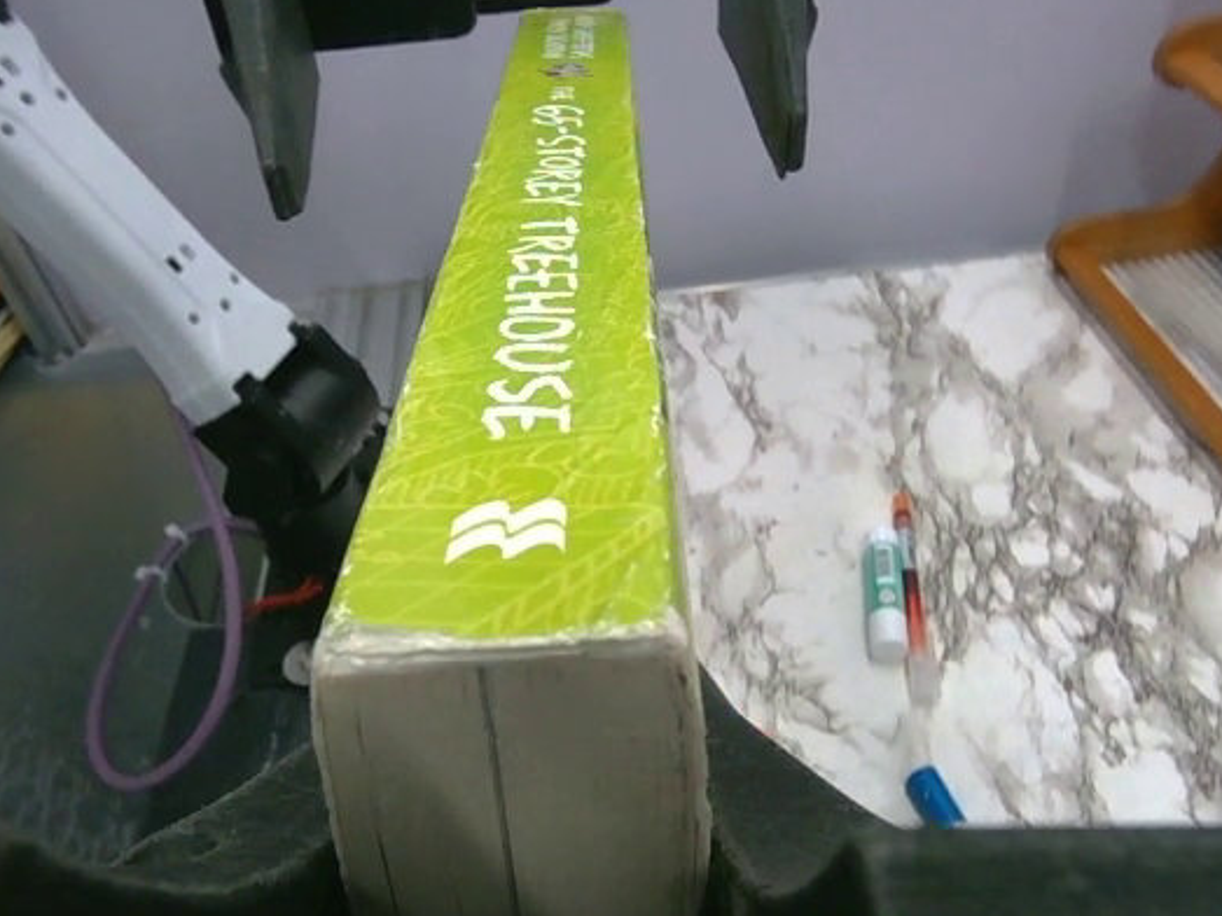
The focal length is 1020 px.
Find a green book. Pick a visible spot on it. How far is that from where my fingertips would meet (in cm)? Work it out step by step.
Where the fingertips would meet: at (563, 647), depth ~ 14.9 cm
Green book: at (508, 711), depth ~ 6.3 cm
Forward = object depth - fingertip depth = 6.3 - 14.9 = -8.6 cm
Right of the fingertips ~ 0.0 cm
Down from the fingertips ~ -0.7 cm
Straight-line distance = sqrt(forward**2 + right**2 + down**2) = sqrt((-8.6)**2 + 0.0**2 + (-0.7)**2) = 8.6 cm
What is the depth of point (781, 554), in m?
0.595
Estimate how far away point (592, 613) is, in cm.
6.3
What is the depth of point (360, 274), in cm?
82.5
